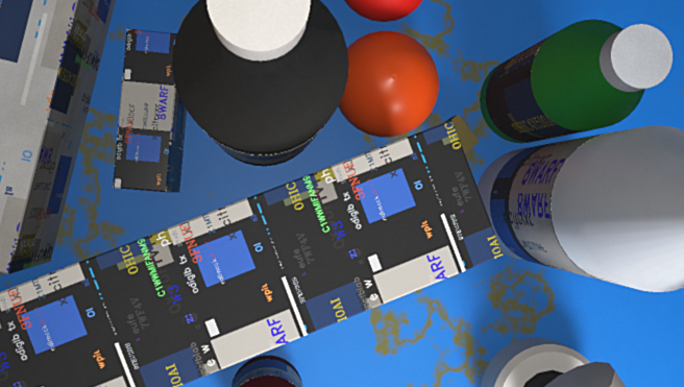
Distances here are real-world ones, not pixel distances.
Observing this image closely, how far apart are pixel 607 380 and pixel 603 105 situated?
0.144 m

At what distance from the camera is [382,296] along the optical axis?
1.132 feet

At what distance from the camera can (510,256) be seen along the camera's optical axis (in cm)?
54.3

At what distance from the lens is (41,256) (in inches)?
19.50

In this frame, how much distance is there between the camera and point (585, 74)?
398 mm

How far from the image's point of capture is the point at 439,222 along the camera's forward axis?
1.140 feet

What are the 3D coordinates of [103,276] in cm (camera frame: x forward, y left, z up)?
(33.4, 9.8, -3.4)

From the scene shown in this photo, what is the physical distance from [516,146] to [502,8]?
9.5cm

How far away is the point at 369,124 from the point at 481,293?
14.5 cm

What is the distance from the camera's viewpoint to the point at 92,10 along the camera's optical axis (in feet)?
1.561

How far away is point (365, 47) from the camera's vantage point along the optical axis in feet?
1.592

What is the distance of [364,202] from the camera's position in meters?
0.344

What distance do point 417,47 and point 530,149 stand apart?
93mm

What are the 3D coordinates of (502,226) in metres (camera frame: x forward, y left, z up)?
(0.490, -0.097, -0.020)

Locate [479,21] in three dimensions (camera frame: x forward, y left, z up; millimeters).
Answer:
(549, -94, 118)

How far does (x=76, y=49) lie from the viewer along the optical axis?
463mm
